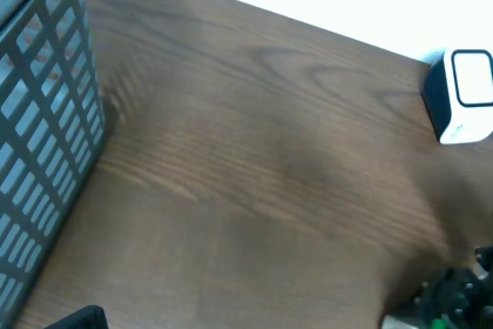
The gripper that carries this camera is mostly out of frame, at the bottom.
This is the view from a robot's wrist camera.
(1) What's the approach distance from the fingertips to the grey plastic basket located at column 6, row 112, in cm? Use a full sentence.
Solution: In the pointing direction, the distance still to close between the jaws and the grey plastic basket located at column 6, row 112 is 16.6 cm.
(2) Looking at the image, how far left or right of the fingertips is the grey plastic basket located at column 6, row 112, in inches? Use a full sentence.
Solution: To be in line with the grey plastic basket located at column 6, row 112, the fingertips should slide 7.0 in left.
